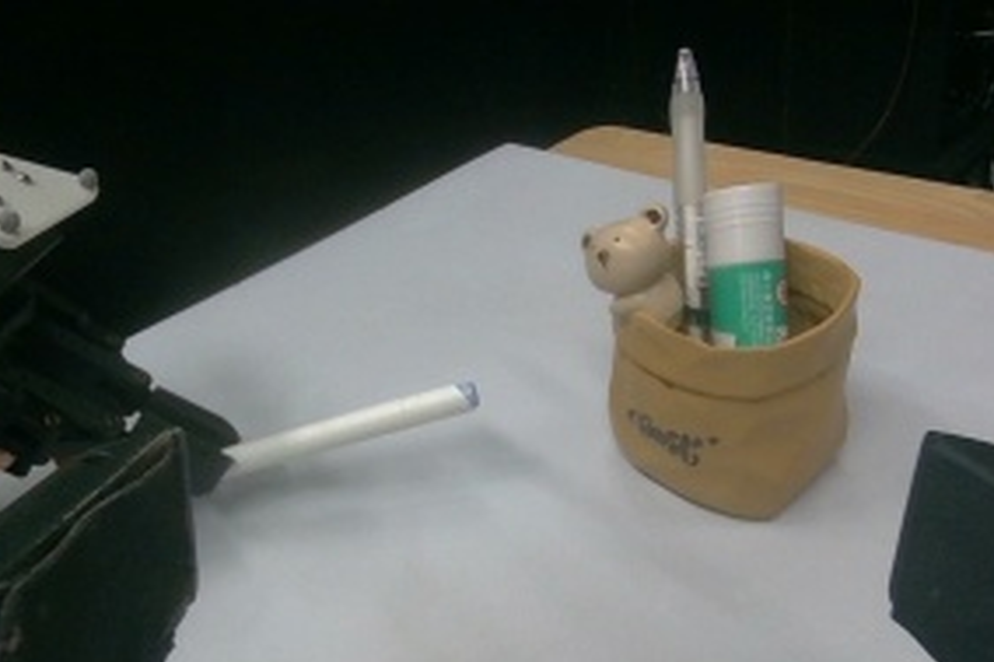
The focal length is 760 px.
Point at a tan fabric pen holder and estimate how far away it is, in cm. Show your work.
Position in the image: (726, 411)
Opposite edges: (615, 364), (842, 387)
Size in pixels = √((842 - 615)² + (387 - 364)²) = 228 px
True size ≈ 7.3 cm
Distance from the camera = focal length · true size / size in pixels = 760 · 7.3 / 228 = 24.3 cm
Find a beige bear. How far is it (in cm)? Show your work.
Position in the image: (631, 264)
Opposite edges: (598, 283), (678, 259)
Size in pixels = √((678 - 598)² + (283 - 259)²) = 84 px
True size ≈ 2.9 cm
Distance from the camera = focal length · true size / size in pixels = 760 · 2.9 / 84 = 26.2 cm
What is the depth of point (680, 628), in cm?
24.5
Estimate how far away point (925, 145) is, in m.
1.419
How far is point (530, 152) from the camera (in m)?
0.589
